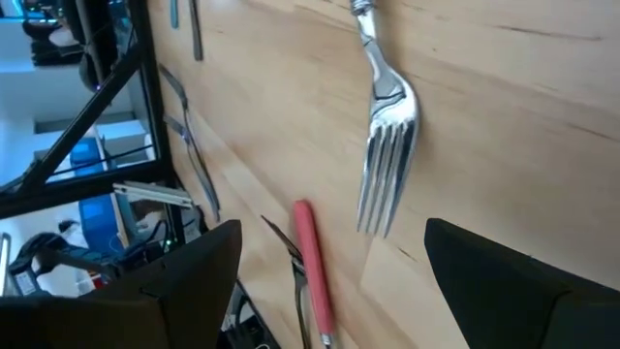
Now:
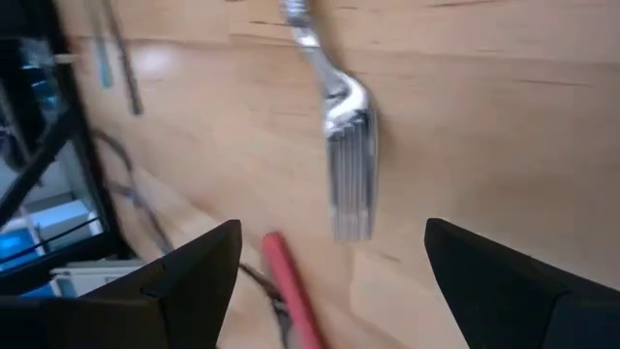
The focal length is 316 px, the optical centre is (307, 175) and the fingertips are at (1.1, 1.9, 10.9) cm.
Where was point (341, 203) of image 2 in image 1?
[369, 200]
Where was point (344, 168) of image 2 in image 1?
[378, 168]
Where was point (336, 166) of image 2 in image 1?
[372, 165]
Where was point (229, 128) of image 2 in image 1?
[279, 94]
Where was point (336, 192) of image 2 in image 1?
[367, 189]
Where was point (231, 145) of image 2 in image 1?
[278, 111]
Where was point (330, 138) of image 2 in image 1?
[372, 137]
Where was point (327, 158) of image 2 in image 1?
[366, 154]
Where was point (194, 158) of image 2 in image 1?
[243, 113]
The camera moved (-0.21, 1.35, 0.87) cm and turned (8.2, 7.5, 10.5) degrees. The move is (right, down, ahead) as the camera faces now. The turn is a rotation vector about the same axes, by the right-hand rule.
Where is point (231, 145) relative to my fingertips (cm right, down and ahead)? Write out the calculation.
Match in image 1: (278, 111)
Lens distortion: small
With the camera's turn undone = (278, 111) rotated by (-8.2, -7.5, -10.5) degrees = (229, 166)
Disparity in y = 166 − 145 = 21 px
Pixels from centre = 166 − 175 = -9 px
Depth = (focal length × move down − pixels from centre × move ahead) ÷ disparity = (316 × 1.35 − (-9) × 0.87) ÷ 21 = (426.6 − (-7.83)) ÷ 21 = 434.43 ÷ 21 = 20.7 cm
Right of the camera = (x − centre x) × depth ÷ focal length = (231 − 307) × 20.7 ÷ 316 = -5.0 cm
Down from the camera = (y − centre y) × depth ÷ focal length = (145 − 175) × 20.7 ÷ 316 = -2.0 cm
From the fingertips = (right, down, depth) − fingertips = (-5.0, -2.0, 20.7) − (1.1, 1.9, 10.9) = (-6.1, -3.9, 9.8) cm
Would the fingertips close on that exact spot? no
